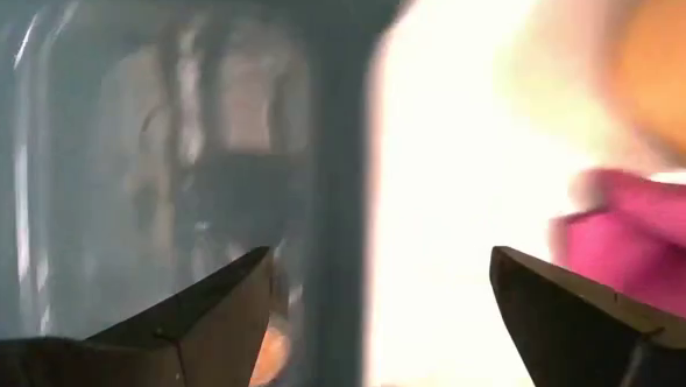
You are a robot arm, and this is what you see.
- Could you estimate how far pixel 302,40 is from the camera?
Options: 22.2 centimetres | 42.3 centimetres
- 22.2 centimetres
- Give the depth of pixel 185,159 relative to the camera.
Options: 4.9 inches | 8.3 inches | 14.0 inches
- 8.3 inches
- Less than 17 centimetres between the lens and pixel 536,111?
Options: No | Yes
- No
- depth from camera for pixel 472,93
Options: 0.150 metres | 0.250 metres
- 0.250 metres
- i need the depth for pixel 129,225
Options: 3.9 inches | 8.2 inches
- 8.2 inches
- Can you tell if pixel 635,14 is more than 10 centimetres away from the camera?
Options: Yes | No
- Yes
